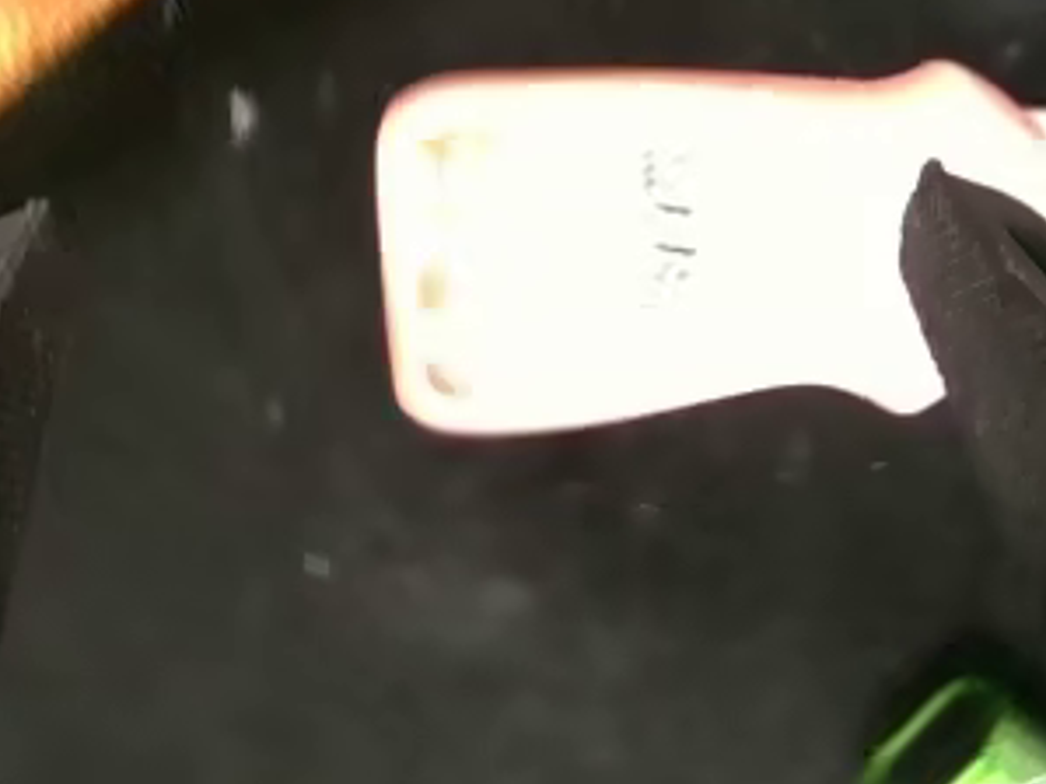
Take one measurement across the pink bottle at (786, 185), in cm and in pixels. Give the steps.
Real span ≈ 4.5 cm
Edge pixels: (785, 77), (790, 385)
Span in pixels = √((790 − 785)² + (385 − 77)²) = 308 px
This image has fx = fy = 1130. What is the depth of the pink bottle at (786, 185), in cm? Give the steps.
Depth = focal length × real span ÷ span in pixels = 1130 × 4.5 ÷ 308 = 16.5 cm
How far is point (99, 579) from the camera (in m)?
0.20
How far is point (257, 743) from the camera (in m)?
0.20
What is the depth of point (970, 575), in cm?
18.7
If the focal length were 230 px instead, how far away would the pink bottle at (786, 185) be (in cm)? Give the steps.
Depth = focal length × real span ÷ span in pixels = 230 × 4.5 ÷ 308 = 3.4 cm
